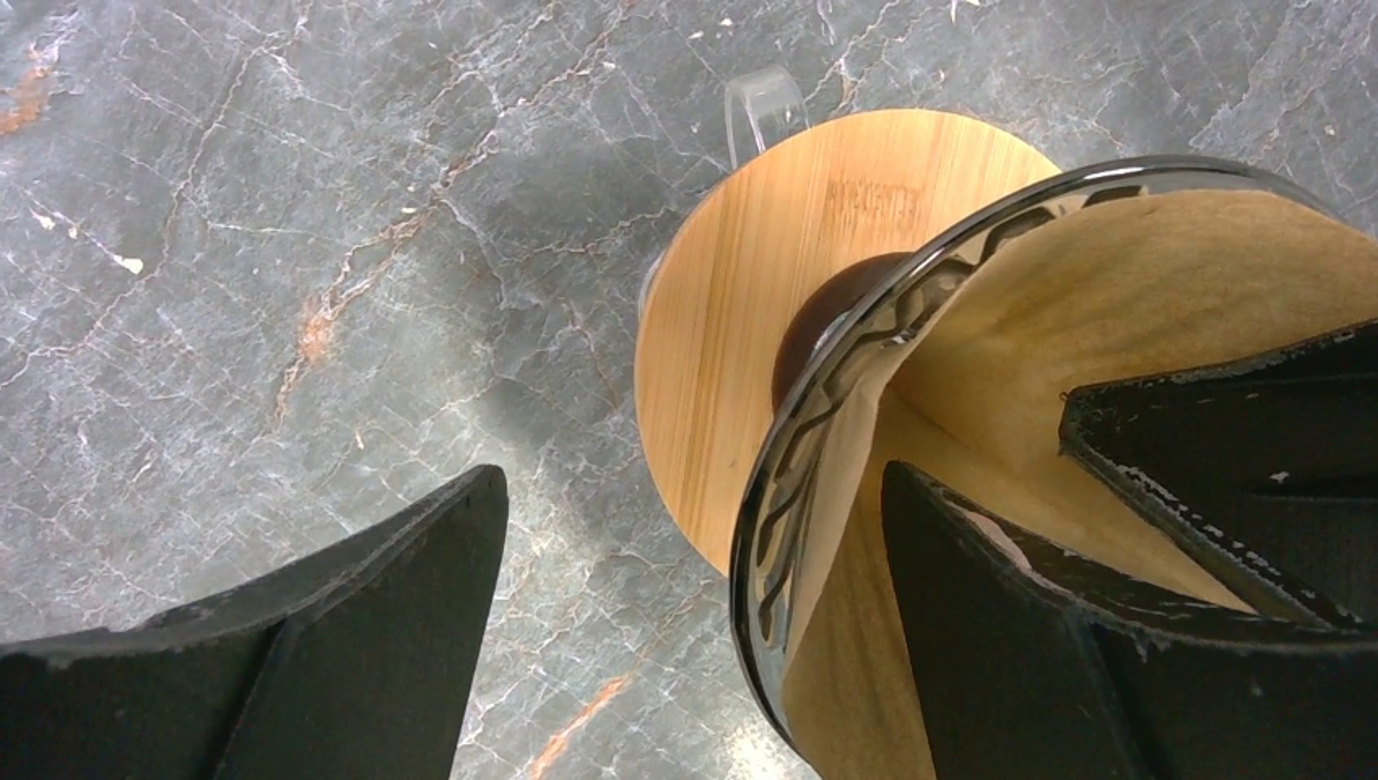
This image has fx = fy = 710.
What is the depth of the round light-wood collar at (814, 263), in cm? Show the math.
True size ~ 9.9 cm
Opposite edges: (650, 465), (938, 112)
Size in pixels = sqrt((938 - 650)**2 + (465 - 112)**2) = 456 px
Distance = focal length * true size / size in pixels = 710 * 9.9 / 456 = 15.4 cm
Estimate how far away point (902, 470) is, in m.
0.137
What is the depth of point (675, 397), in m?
0.156
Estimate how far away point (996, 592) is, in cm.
9.1
